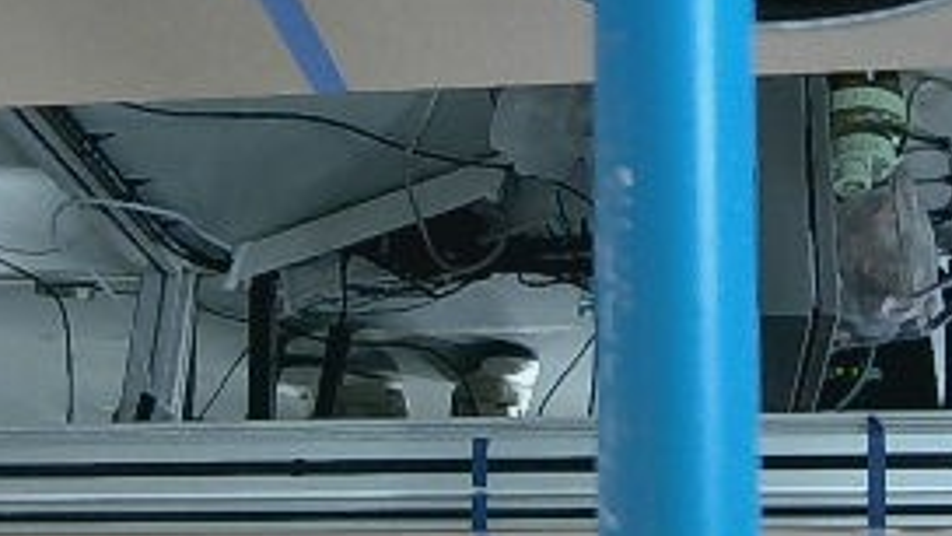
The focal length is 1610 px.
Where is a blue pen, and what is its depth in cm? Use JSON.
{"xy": [677, 401], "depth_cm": 13.9}
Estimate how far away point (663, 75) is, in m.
0.140
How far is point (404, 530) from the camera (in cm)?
102.8
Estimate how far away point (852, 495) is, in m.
0.997
